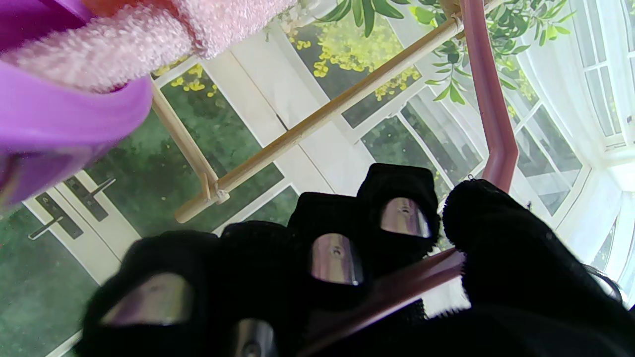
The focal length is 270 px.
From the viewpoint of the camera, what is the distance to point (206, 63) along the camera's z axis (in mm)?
407

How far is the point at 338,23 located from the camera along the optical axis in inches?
17.70

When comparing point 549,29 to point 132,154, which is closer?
point 132,154

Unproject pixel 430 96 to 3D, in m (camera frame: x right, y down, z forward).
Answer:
(0.227, -0.154, 0.499)

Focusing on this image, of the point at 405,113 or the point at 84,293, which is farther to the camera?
the point at 405,113

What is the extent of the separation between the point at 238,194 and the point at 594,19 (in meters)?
0.75

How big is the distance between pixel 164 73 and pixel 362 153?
33.1 cm

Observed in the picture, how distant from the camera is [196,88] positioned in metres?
0.41

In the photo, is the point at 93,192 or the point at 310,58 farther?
the point at 310,58

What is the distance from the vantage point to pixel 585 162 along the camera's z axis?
1.832 ft

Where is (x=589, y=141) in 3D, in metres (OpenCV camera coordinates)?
(0.600, -0.083, 0.566)

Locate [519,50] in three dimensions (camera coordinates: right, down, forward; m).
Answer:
(0.401, -0.244, 0.507)

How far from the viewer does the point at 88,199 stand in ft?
1.22

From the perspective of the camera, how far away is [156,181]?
0.39 meters

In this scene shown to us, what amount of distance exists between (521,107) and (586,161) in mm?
213

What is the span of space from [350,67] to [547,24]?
39.7cm

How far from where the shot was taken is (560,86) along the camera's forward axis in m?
0.53

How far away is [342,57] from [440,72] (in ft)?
0.65

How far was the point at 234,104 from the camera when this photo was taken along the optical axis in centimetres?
42.3

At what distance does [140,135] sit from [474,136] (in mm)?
567

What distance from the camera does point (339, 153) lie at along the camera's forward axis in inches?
17.94
